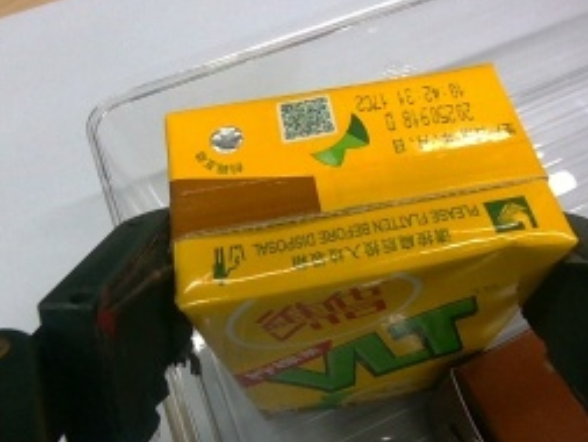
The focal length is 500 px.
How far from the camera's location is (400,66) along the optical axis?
252 millimetres

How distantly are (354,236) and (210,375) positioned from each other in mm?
135

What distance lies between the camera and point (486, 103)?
0.073m

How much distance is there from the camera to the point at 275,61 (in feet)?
0.855

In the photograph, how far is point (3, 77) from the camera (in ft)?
0.893

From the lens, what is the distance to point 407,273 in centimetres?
6.6

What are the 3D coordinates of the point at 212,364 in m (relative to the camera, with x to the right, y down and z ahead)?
(-0.030, 0.052, 0.185)

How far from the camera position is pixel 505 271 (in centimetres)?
7.1

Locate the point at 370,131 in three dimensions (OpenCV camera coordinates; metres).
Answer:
(0.011, -0.013, 0.072)

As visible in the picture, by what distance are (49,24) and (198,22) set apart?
8.7cm

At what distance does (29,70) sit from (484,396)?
273 millimetres

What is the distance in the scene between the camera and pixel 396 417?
0.169 metres

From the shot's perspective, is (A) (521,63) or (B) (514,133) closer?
(B) (514,133)

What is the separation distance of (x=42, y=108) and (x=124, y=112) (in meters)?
0.044

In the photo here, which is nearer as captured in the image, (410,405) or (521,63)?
(410,405)

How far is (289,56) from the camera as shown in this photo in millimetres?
262

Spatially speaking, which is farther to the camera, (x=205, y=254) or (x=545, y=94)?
(x=545, y=94)
